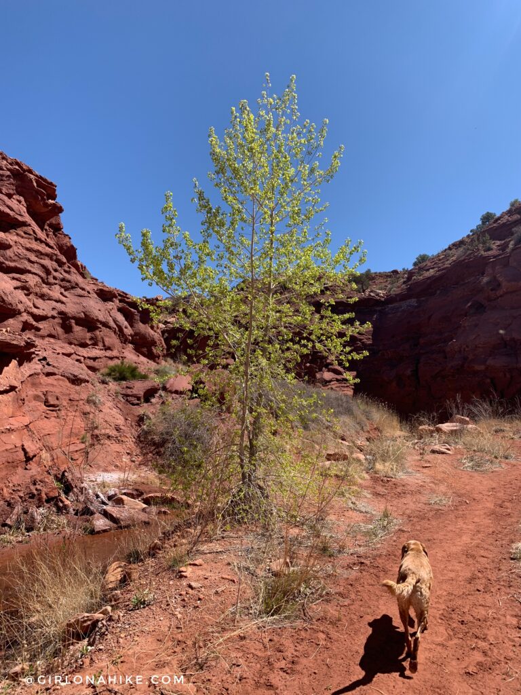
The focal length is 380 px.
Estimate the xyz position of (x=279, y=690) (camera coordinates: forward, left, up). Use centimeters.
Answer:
(253, -13, -230)

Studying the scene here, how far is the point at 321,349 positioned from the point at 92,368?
37.4 feet

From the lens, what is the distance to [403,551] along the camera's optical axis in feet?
11.7

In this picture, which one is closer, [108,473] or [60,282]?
[108,473]

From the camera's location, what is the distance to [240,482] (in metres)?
5.59

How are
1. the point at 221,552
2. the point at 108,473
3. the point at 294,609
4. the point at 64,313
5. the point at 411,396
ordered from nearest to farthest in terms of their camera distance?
1. the point at 294,609
2. the point at 221,552
3. the point at 108,473
4. the point at 64,313
5. the point at 411,396

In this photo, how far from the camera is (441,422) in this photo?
20.3 metres

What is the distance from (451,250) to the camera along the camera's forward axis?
28.4 meters

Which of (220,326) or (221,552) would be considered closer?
(221,552)

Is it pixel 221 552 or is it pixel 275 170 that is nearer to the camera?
pixel 221 552

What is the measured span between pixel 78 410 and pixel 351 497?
27.2 ft

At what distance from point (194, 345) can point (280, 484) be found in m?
2.53

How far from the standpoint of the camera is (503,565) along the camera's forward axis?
402cm

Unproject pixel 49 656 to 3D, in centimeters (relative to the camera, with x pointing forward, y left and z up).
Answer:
(311, 174, -255)

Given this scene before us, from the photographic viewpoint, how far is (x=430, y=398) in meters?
21.5

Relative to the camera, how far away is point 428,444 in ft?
40.3

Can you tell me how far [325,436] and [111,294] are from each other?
12.9 m

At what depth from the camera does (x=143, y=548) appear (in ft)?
16.2

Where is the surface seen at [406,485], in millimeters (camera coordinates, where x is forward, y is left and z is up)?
(8086, -3120, -2960)

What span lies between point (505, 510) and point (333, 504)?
2.64 meters

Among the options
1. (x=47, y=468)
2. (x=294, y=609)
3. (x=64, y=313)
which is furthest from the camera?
(x=64, y=313)

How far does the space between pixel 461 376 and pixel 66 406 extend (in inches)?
737

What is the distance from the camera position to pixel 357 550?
4.68m
